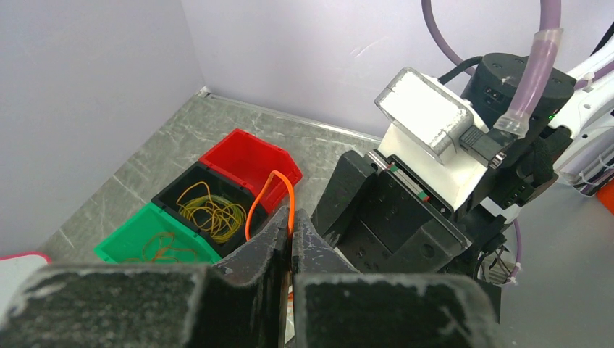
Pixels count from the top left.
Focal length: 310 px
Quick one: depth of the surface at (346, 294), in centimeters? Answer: In camera coordinates, the surface at (346, 294) has a depth of 3.2 cm.
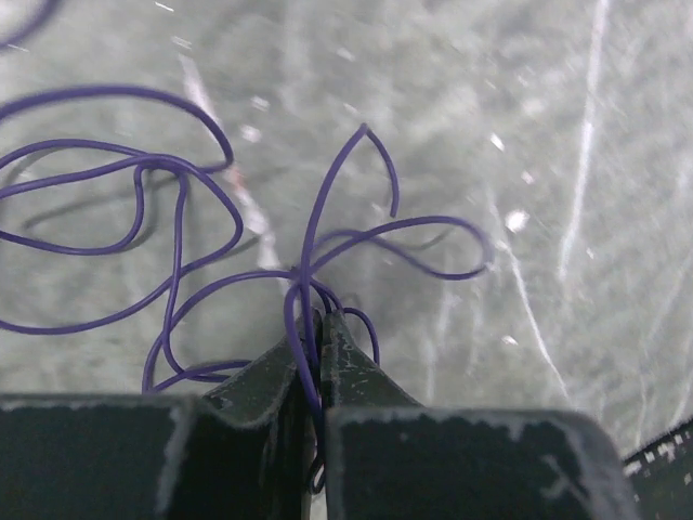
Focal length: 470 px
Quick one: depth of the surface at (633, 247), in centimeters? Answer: In camera coordinates, the surface at (633, 247) has a depth of 18.7 cm.
